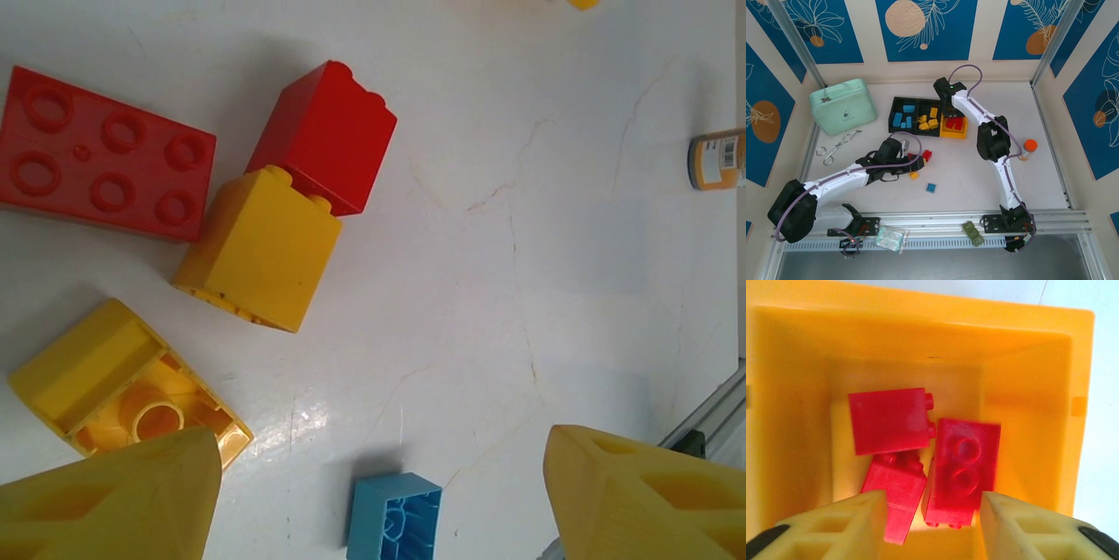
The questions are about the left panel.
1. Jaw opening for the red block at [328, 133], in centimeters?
4.3 cm
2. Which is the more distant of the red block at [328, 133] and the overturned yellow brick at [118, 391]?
The red block
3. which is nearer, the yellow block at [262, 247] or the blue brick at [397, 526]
The yellow block
